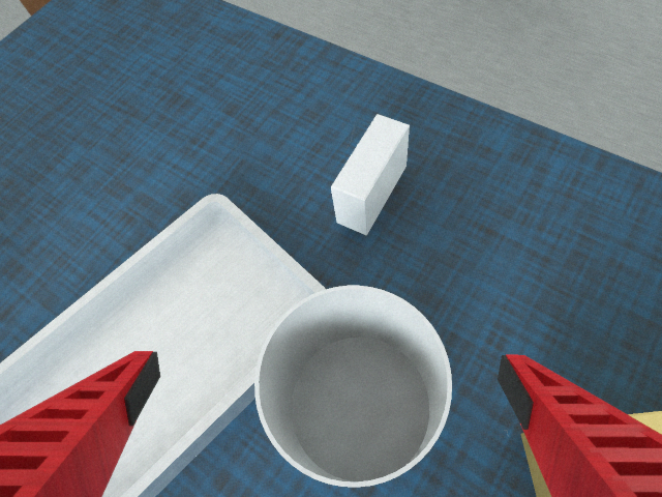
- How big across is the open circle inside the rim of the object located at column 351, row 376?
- around 63 mm
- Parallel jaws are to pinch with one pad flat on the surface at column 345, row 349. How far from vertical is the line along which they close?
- around 0°
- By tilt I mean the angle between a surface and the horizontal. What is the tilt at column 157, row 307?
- around 0°
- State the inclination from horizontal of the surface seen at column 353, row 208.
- around 90°
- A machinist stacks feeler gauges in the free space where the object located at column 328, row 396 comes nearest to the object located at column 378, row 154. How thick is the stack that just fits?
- around 55 mm
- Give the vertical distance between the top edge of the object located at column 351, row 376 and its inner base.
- around 62 mm
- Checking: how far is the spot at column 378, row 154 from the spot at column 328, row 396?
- around 118 mm
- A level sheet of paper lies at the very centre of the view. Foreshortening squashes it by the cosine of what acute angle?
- around 27°
